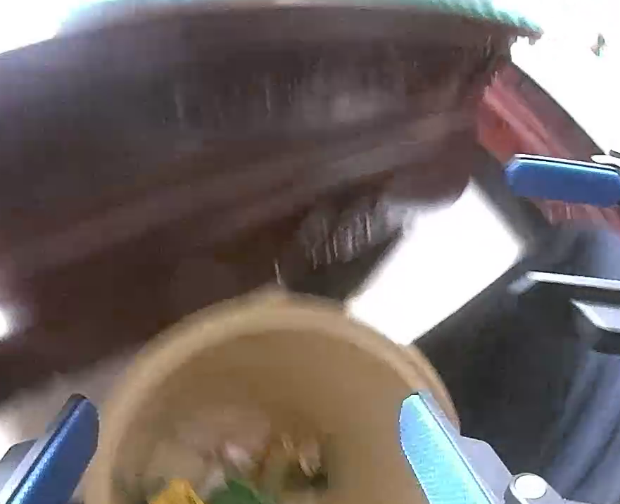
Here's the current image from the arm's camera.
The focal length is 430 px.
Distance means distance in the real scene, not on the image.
What is the Euclidean distance between the spot at (333, 123) and the spot at (179, 120)? -> 109 mm
Tell me: the spot at (54, 101) or the spot at (200, 248), which is nearer the camera? -> the spot at (54, 101)
Hey, which is nearer the camera, the spot at (333, 123) or the spot at (439, 132)? -> the spot at (333, 123)
The spot at (209, 206) is it farther from camera than the spot at (523, 56)? Yes or no? -> no
